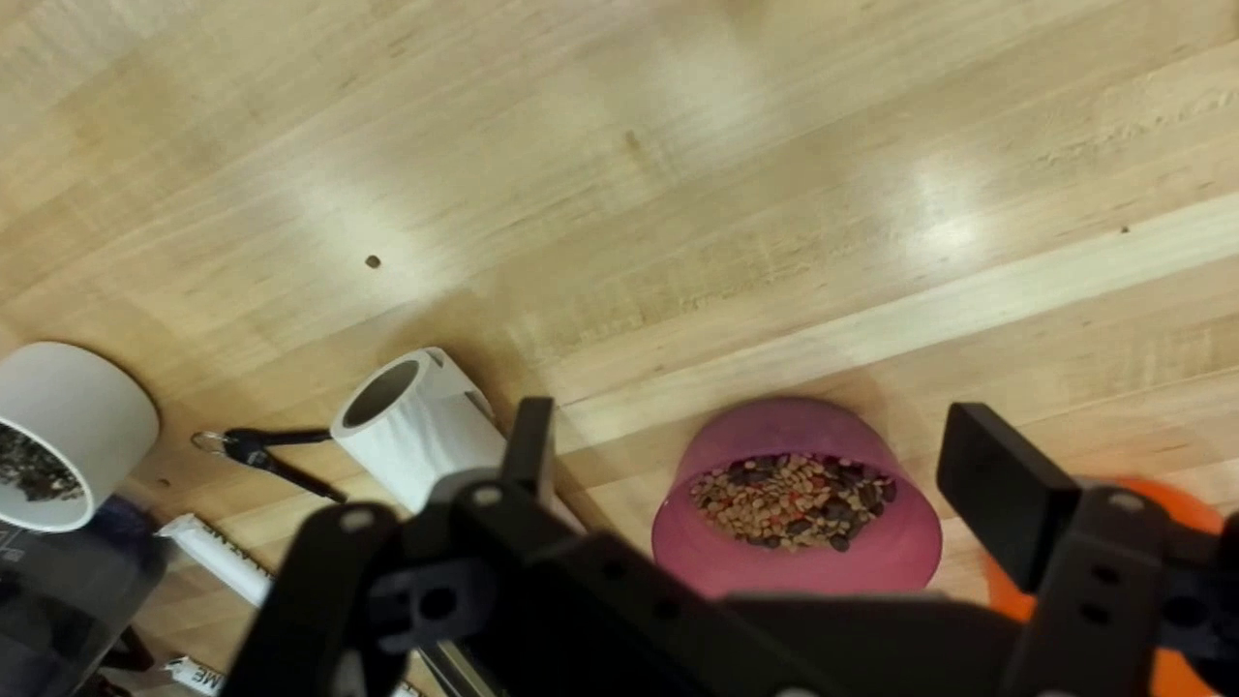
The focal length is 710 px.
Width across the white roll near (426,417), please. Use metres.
0.055 m
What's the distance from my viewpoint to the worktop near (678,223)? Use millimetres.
269 mm
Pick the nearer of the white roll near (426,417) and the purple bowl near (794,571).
The white roll
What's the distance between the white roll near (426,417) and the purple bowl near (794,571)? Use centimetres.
18.9 cm
